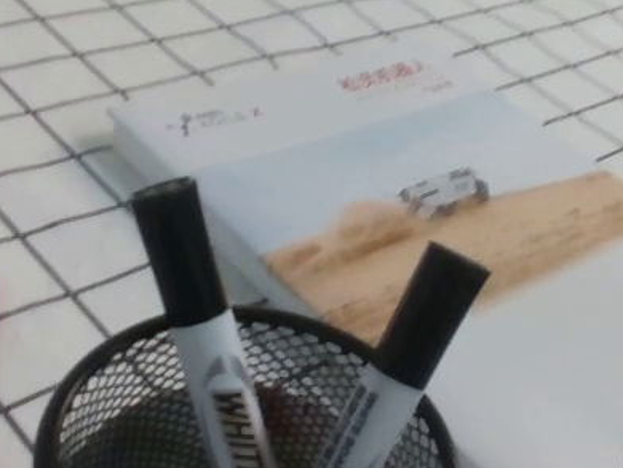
deeper object, the spot at pixel (103, 200) vs the spot at pixel (339, 406) - the spot at pixel (103, 200)
distance from camera to the spot at pixel (579, 417) - 35 centimetres
larger camera distance the spot at pixel (2, 34) or the spot at pixel (614, 449) - the spot at pixel (2, 34)
the spot at pixel (238, 328) depth from viewpoint - 24 centimetres
the spot at pixel (235, 55) depth from viewpoint - 55 centimetres
spatial distance the spot at pixel (2, 34) to the spot at pixel (238, 328) - 34 centimetres
line length the spot at pixel (614, 449) to the spot at pixel (235, 55) - 31 centimetres
